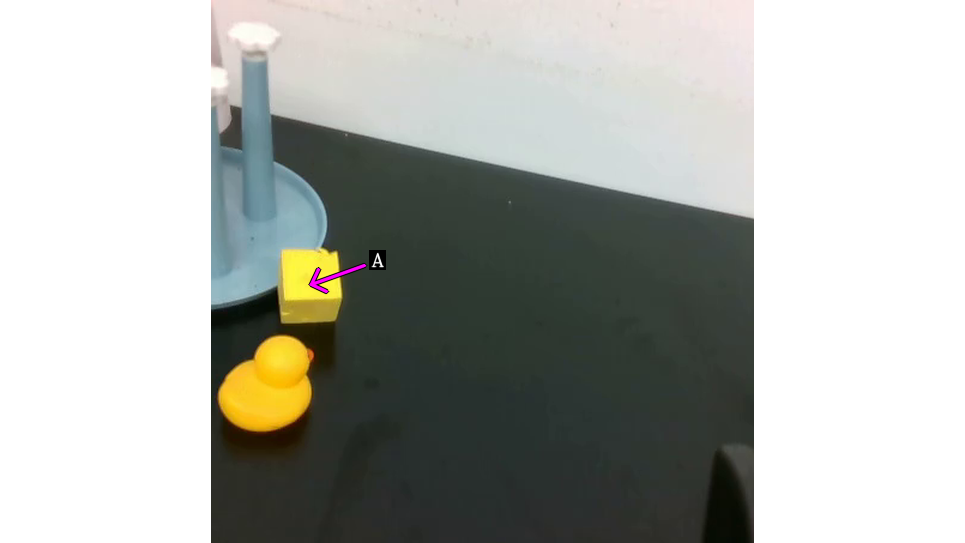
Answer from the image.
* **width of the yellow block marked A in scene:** 3.2 centimeters
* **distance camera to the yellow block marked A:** 38.6 centimeters
